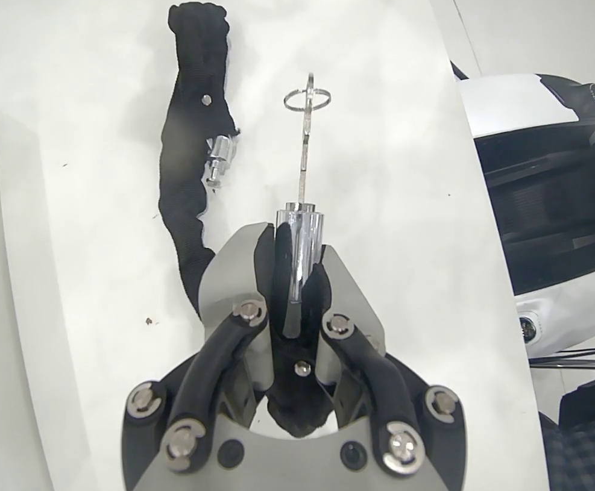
Query: I'd like the distance from the camera to the point at (554, 352). (in centimetres) Answer in a sentence.
Result: From the viewpoint of this photo, the point at (554, 352) is 51.8 cm away.
Query: does the point at (354, 252) exceed 10 cm in distance from the camera
Result: Yes.
Query: Seen from the camera, which is farther off, the point at (464, 344) or the point at (539, 328)? Answer in a sentence.
Result: Of the point at (464, 344) and the point at (539, 328), the one farther from the camera is the point at (539, 328).
